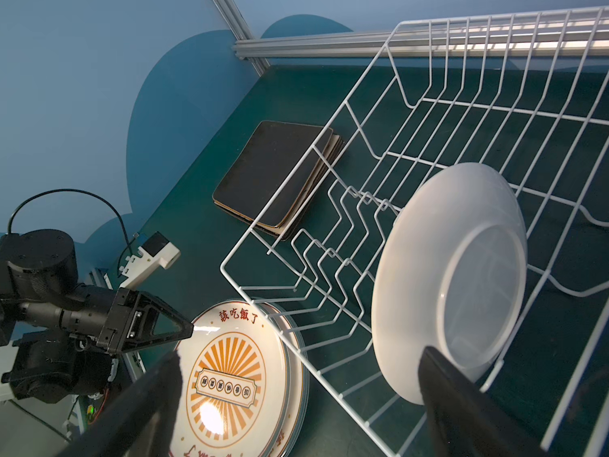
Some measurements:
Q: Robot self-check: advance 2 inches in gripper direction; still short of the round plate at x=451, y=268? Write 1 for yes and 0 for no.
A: 1
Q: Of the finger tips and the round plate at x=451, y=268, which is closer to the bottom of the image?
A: The finger tips are nearer the bottom of the image than the round plate at x=451, y=268.
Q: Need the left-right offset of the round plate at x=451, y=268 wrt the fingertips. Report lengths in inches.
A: From here, 4.5 inches to the right.
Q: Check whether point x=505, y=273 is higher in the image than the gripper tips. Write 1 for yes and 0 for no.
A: 1.
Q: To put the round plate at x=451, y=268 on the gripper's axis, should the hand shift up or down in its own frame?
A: You'd move down.
